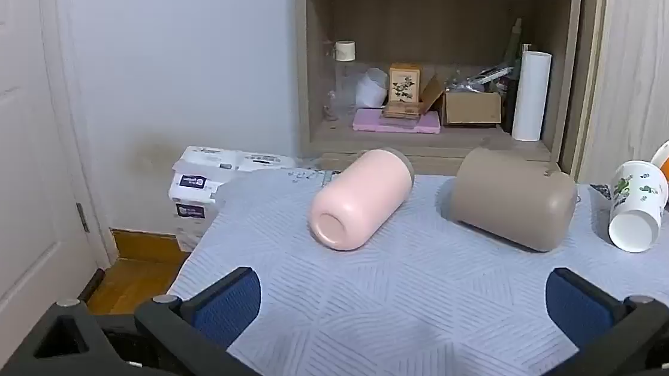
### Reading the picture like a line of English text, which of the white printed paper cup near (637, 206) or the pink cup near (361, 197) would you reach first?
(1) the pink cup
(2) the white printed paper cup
(1)

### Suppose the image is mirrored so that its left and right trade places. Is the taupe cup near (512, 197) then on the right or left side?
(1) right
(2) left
(2)

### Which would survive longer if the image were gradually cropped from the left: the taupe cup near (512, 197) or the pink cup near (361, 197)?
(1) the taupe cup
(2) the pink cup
(1)

